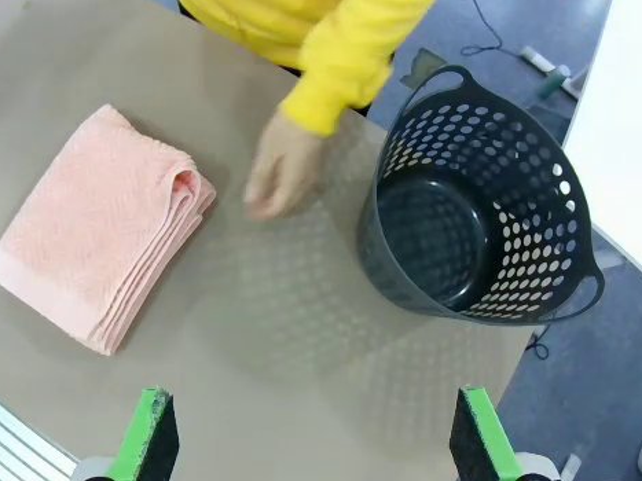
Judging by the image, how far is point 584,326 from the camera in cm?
166.4

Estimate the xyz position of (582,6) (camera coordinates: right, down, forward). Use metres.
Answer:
(1.288, -1.166, 2.028)

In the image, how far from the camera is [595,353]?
5.416ft

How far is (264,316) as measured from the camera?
617mm

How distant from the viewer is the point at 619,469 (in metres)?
1.576

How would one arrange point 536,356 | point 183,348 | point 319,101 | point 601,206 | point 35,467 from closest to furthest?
point 319,101
point 183,348
point 35,467
point 601,206
point 536,356

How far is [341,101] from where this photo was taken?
0.522 m

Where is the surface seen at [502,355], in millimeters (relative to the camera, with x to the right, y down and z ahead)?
(257, 158, 657)

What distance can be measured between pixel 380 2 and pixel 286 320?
1.283ft

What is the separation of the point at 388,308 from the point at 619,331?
1.525 meters

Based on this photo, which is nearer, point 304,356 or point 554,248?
point 554,248

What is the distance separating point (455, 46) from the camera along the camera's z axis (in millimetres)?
1844

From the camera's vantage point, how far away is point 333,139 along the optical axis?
0.682 metres

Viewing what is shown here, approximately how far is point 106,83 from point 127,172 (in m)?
0.186

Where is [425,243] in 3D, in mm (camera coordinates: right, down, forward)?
(143, 4, 671)

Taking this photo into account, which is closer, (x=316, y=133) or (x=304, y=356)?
(x=316, y=133)

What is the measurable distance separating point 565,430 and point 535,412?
164 mm

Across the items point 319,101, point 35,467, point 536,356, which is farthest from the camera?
point 536,356

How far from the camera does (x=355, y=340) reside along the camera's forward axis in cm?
62.8

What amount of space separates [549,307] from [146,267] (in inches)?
17.91

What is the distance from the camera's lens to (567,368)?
63.85 inches

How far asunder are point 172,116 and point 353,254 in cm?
31.3

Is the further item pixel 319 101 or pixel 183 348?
pixel 183 348
